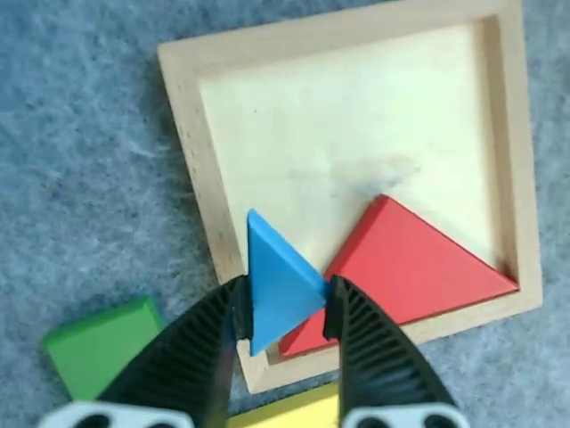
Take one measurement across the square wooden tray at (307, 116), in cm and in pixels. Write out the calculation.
Actual size ≈ 11.9 cm
Opposite edges: (200, 209), (531, 149)
Apparent size = √((531 - 200)² + (209 - 149)²) = 336 px
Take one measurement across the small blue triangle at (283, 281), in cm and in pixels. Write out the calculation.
Actual size ≈ 2.1 cm
Opposite edges: (250, 282), (323, 280)
Apparent size = √((323 - 250)² + (282 - 280)²) = 73 px
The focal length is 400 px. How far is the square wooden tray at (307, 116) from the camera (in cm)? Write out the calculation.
Depth = focal length · actual size / apparent size = 400 · 11.9 / 336 = 14.2 cm
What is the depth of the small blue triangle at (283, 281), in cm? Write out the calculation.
Depth = focal length · actual size / apparent size = 400 · 2.1 / 73 = 11.5 cm
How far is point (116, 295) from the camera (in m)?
0.135
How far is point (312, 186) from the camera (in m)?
0.139
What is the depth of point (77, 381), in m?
0.129
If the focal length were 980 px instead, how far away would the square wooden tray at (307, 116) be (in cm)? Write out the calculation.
Depth = focal length · actual size / apparent size = 980 · 11.9 / 336 = 34.7 cm
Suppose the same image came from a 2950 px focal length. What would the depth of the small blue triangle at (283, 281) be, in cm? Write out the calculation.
Depth = focal length · actual size / apparent size = 2950 · 2.1 / 73 = 84.9 cm
